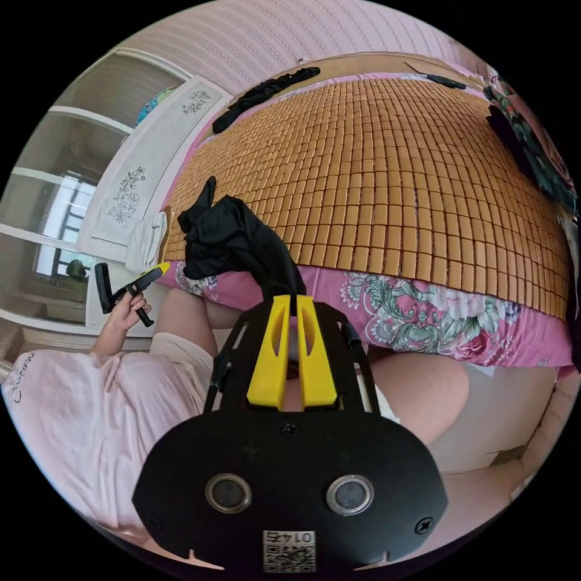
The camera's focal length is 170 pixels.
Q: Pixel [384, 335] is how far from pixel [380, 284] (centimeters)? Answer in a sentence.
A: I'd say 7.6 cm.
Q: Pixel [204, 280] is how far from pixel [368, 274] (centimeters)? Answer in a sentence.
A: I'd say 41.5 cm.
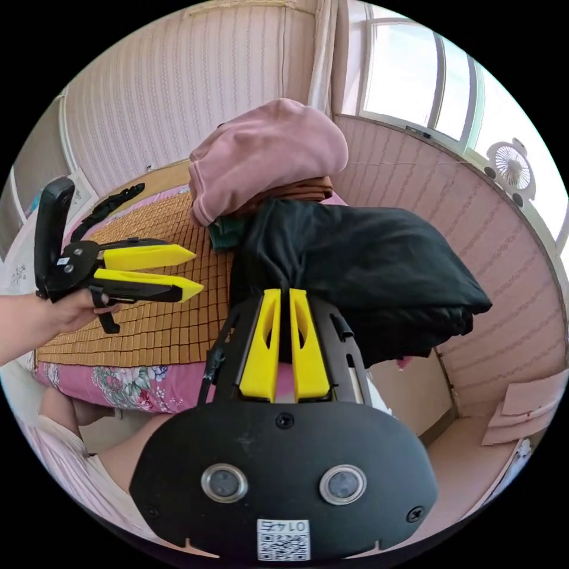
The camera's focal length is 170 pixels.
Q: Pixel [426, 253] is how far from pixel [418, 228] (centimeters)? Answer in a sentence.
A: I'd say 5.6 cm.
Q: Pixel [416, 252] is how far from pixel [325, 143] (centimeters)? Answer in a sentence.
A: I'd say 24.4 cm.
